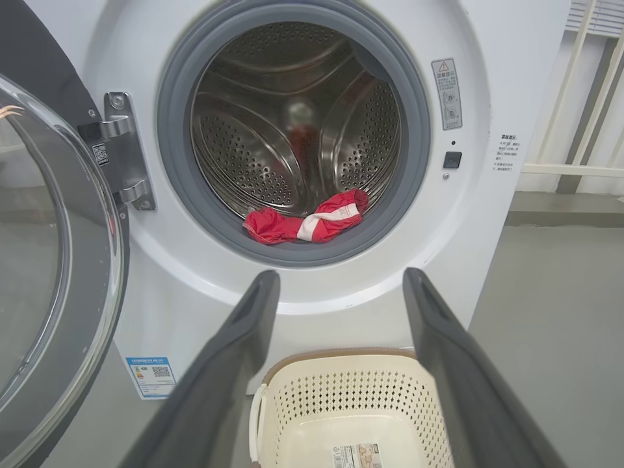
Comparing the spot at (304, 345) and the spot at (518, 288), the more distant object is the spot at (518, 288).
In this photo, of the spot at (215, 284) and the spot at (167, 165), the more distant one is the spot at (215, 284).
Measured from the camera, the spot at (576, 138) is 144 cm away.
